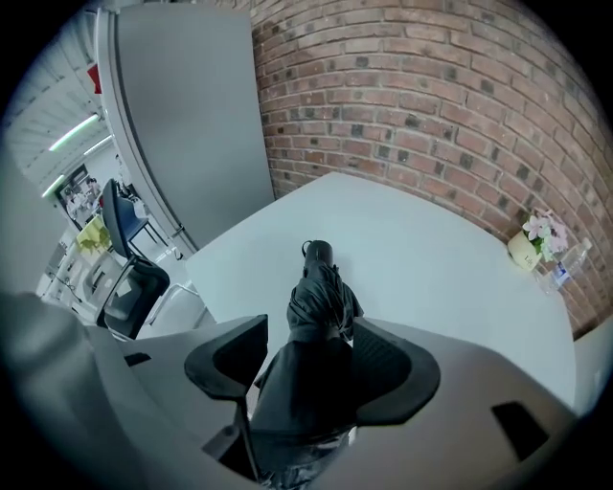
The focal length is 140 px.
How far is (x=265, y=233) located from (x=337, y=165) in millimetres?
432

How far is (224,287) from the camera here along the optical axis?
220 mm

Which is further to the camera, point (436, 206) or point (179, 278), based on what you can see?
point (179, 278)

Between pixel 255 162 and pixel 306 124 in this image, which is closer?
pixel 306 124

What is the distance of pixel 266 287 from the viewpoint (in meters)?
0.221

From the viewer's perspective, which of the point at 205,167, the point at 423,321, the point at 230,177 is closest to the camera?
the point at 423,321

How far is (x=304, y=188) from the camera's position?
0.453 m

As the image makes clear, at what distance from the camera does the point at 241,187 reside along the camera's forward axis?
0.609 meters

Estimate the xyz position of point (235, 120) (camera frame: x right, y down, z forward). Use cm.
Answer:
(-28.0, -49.7, 42.8)

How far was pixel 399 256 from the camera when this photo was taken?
9.95 inches

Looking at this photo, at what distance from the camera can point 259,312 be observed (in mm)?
193

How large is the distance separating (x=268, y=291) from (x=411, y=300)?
0.743 feet

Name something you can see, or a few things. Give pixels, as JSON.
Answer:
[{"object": "folded black umbrella", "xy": [322, 293]}]

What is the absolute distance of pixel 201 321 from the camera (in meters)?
0.841

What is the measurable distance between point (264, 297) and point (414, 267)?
26.9 cm

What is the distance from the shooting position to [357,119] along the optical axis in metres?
0.377

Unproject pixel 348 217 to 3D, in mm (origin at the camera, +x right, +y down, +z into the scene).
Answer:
(99, -70, 337)

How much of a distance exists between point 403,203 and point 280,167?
2.062 ft
